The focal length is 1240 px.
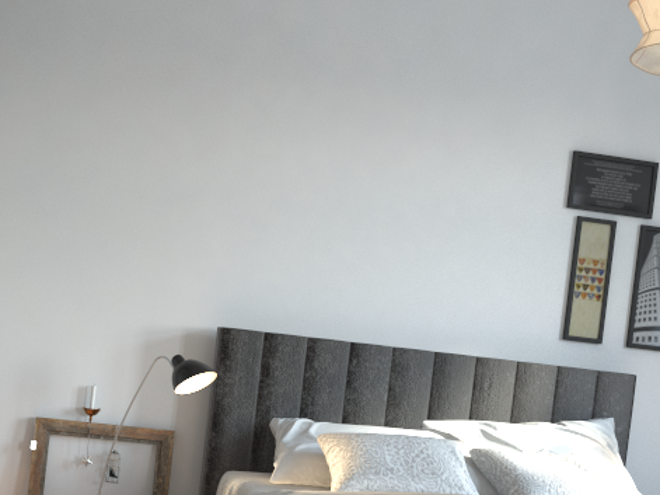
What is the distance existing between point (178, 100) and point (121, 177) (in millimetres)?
369

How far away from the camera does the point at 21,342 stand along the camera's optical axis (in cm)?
463

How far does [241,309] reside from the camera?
482 cm

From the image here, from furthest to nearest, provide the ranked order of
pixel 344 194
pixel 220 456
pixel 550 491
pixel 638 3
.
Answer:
pixel 344 194, pixel 220 456, pixel 550 491, pixel 638 3

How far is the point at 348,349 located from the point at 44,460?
123cm

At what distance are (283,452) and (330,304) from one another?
2.50 feet

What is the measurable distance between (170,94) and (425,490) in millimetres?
1829

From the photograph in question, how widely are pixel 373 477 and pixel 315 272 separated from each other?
112 centimetres

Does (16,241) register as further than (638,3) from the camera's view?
Yes

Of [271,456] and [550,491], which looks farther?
[271,456]

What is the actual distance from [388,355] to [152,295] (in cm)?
94

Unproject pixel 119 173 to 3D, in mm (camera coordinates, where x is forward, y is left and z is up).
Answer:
(4745, 801, 281)

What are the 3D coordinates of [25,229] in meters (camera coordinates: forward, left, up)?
(4.66, 1.15, 0.07)

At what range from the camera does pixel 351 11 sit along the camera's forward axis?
16.3 feet

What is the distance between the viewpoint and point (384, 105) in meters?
4.98

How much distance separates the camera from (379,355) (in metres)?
4.76

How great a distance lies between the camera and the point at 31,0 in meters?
4.71

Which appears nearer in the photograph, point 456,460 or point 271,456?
point 456,460

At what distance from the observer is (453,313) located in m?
5.00

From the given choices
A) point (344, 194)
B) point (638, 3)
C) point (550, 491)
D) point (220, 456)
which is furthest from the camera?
point (344, 194)

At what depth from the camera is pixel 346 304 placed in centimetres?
491

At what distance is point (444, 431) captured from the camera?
4625 mm

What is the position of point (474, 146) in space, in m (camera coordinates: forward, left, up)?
(5.05, -0.57, 0.40)
